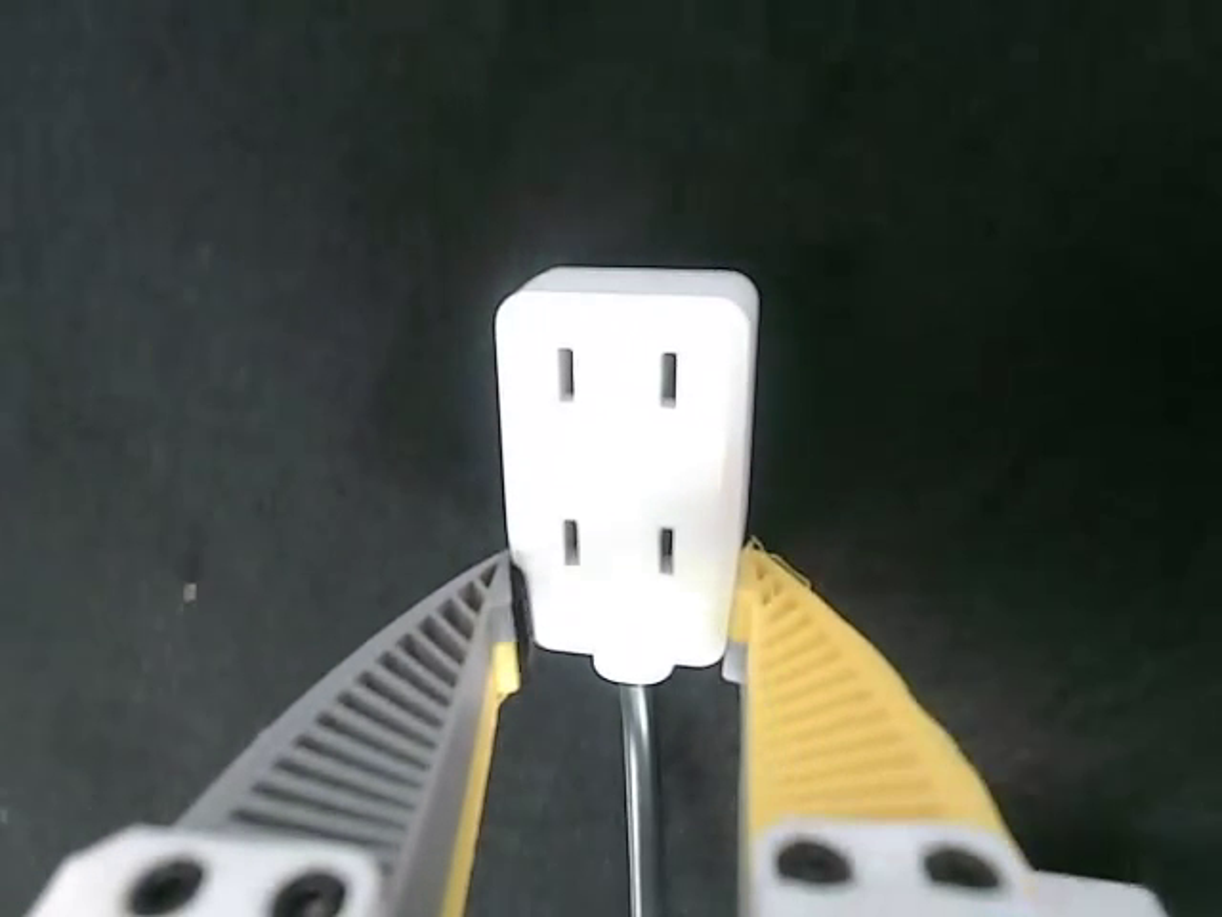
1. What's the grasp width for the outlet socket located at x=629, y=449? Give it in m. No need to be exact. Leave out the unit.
0.03
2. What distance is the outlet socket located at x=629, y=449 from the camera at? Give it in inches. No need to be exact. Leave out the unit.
4
